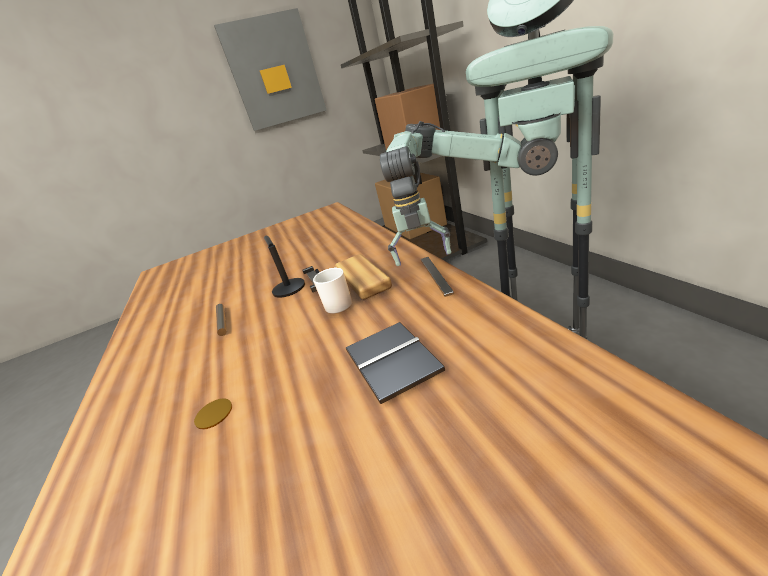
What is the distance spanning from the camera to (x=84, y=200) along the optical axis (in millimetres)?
3057

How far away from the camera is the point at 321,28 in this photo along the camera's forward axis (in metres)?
3.29

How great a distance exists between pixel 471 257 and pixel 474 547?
2.57 metres

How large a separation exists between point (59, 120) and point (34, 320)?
5.573 feet

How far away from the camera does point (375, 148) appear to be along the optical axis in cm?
334.6

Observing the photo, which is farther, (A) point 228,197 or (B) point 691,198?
(A) point 228,197

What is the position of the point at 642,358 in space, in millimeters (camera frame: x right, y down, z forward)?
(1144, 312, 1644)

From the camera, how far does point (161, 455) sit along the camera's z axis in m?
0.64

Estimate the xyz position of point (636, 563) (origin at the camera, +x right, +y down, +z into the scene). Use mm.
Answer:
(248, 270, 365)

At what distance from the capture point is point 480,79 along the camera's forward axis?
3.582 ft

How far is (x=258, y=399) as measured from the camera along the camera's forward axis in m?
0.71

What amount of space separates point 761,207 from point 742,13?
68.7 cm

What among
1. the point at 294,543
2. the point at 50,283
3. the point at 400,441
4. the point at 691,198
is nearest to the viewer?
the point at 294,543

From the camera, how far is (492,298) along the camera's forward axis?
813 mm

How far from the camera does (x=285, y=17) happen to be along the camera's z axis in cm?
311.9

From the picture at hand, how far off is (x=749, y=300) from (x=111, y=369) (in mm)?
2350

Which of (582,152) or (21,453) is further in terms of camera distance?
(21,453)

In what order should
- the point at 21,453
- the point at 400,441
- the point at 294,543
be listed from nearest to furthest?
1. the point at 294,543
2. the point at 400,441
3. the point at 21,453

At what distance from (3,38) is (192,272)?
273.9 centimetres

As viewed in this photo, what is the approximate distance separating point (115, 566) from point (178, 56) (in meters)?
3.57

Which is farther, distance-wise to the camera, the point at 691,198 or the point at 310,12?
the point at 310,12

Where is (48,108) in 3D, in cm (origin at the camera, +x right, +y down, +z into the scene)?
(-250.5, -134.0, 277.4)

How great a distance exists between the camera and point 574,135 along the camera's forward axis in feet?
3.83
